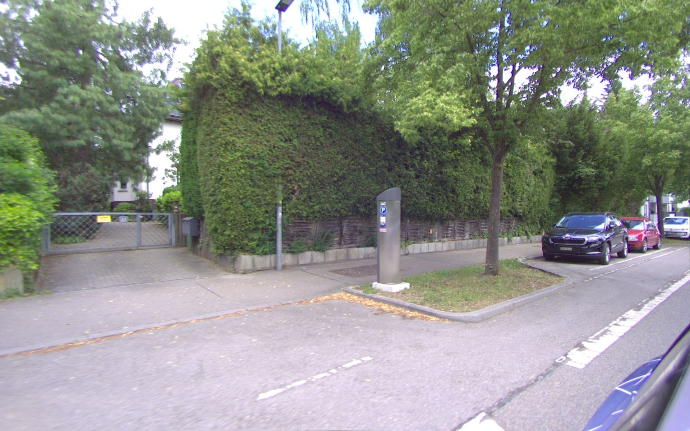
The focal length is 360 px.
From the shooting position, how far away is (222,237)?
26.9 feet

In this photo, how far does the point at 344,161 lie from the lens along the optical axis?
927 centimetres

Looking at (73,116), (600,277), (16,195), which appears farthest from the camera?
(73,116)

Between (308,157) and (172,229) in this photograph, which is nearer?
(308,157)

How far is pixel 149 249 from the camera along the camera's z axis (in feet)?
37.9

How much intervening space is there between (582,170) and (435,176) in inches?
377

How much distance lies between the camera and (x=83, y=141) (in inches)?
533

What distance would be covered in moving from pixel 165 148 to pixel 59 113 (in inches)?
139

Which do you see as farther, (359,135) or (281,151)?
(359,135)

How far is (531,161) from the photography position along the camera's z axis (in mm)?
15663

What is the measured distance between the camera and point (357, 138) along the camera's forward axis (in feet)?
31.3

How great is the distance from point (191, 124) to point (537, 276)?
899 centimetres

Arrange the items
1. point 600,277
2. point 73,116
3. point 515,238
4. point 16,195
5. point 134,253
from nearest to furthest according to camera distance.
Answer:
point 16,195
point 600,277
point 134,253
point 73,116
point 515,238

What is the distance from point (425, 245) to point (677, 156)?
14.6 m

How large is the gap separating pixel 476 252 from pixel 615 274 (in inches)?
159

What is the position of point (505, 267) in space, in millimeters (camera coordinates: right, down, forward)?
(4367, 1427, 9435)

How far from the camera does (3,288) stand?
18.7ft

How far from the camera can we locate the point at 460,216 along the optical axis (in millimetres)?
13598

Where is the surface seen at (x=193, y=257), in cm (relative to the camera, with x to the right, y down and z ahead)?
(-422, 127, 1024)

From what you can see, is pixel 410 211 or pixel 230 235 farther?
pixel 410 211

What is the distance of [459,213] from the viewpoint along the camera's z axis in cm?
1340

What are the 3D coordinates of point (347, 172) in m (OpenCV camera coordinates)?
(0.18, -0.99, 9.44)

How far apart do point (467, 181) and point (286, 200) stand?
7090 mm
